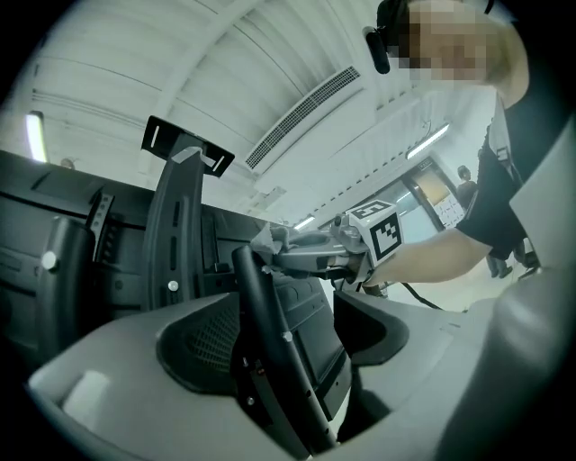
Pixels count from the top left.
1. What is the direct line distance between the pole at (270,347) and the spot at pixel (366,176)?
360.1 centimeters
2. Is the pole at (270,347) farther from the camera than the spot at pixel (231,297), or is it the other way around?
the pole at (270,347)
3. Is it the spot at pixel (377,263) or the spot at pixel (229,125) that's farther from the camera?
the spot at pixel (229,125)
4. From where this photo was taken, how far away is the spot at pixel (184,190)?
19.0 centimeters
